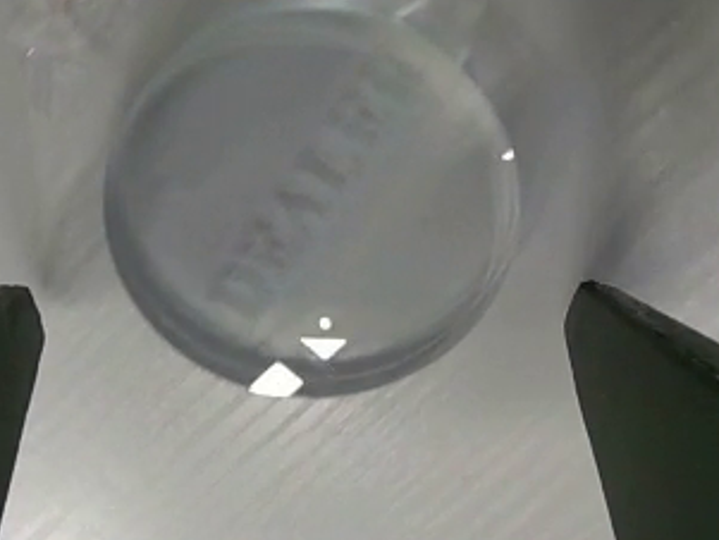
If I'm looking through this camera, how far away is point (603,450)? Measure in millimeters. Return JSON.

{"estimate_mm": 140}

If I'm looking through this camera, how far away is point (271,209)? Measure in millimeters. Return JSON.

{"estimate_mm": 147}

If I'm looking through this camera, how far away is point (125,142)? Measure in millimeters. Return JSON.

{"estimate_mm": 143}

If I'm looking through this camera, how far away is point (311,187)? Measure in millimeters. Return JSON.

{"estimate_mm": 146}

